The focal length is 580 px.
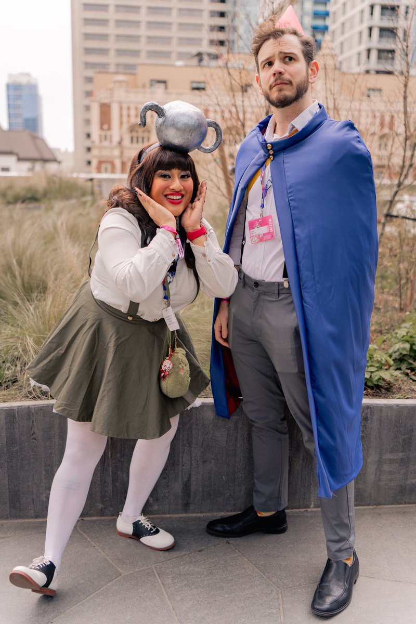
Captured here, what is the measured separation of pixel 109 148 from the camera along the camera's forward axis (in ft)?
242

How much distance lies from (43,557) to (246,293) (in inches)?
52.5

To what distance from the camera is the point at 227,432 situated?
289 centimetres

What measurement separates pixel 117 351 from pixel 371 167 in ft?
3.94

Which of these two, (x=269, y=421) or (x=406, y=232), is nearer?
(x=269, y=421)

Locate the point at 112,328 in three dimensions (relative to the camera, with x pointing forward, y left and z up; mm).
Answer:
(2293, 378, -67)

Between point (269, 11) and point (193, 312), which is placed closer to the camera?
point (193, 312)

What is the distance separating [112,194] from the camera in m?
2.25

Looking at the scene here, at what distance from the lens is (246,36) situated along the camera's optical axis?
7.32 m

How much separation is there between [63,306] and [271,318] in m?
1.75

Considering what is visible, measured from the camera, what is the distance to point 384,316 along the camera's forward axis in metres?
4.94

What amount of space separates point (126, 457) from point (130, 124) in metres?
69.4

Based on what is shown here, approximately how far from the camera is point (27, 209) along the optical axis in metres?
9.44

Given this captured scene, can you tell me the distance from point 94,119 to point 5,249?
238 feet

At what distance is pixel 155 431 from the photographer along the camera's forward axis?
2338 millimetres

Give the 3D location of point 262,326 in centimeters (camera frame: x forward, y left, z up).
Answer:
(238, -23, -6)

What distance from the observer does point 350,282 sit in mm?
2176

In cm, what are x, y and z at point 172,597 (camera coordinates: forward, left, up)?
(233, 14, -115)

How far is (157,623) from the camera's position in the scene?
2.19 m

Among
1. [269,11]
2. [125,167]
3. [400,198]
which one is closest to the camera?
[269,11]

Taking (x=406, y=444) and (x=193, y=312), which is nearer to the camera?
(x=406, y=444)

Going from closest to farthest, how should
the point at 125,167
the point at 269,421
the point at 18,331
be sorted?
1. the point at 269,421
2. the point at 18,331
3. the point at 125,167

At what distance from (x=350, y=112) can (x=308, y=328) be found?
14.9ft
